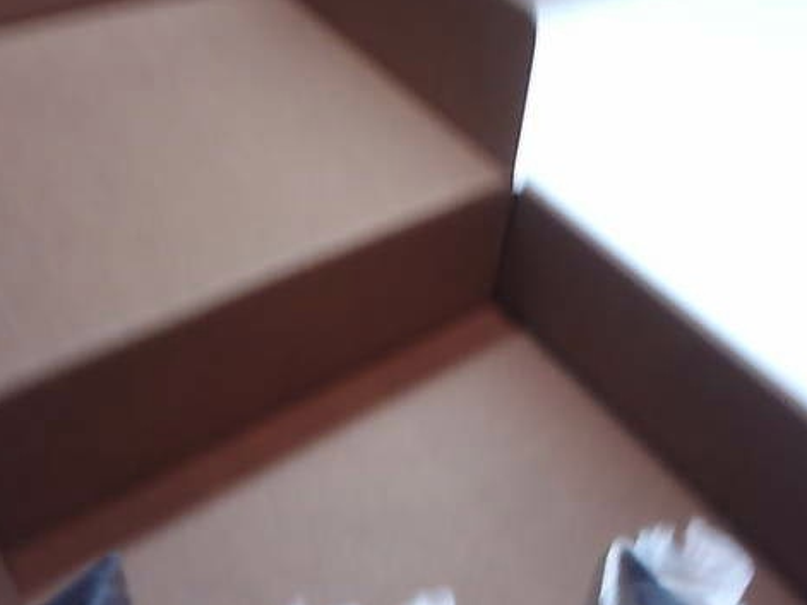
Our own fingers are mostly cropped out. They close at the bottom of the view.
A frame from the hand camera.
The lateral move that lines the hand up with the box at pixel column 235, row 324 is 5.5 cm left.
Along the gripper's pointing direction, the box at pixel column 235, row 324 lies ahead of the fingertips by 13.3 cm.
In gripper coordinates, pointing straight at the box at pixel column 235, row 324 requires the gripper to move down.
